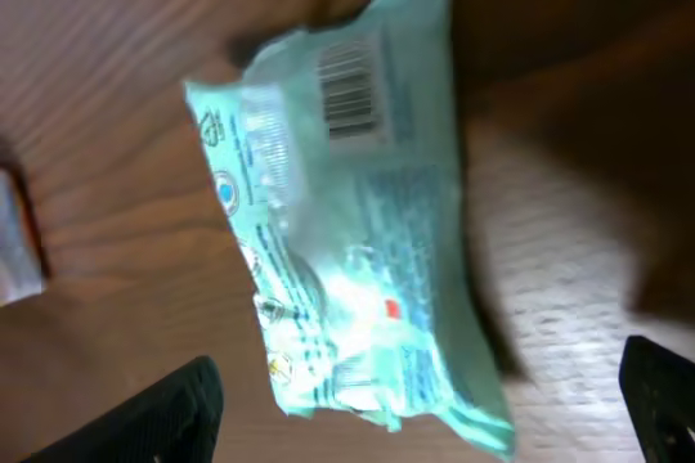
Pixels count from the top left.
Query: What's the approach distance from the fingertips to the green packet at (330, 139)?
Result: About 1 in, forward only.
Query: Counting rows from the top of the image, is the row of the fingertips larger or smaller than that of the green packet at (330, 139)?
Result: The row number is larger for the fingertips.
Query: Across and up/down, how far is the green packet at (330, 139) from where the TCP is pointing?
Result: Slide 1 in to the left and 2 in up.
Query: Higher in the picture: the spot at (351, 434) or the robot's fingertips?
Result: The robot's fingertips are higher in the picture.
